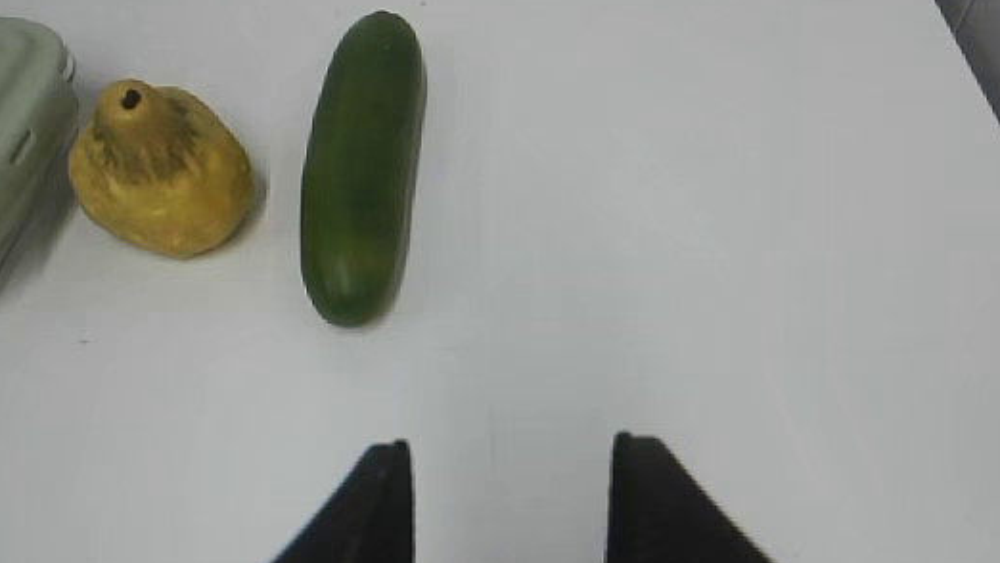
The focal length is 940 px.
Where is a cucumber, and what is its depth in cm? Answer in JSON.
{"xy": [364, 142], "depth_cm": 40.1}
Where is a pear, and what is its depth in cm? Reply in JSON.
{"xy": [159, 171], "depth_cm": 36.5}
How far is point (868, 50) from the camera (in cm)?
49.7
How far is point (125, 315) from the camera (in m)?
0.396
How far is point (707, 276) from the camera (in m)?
0.412
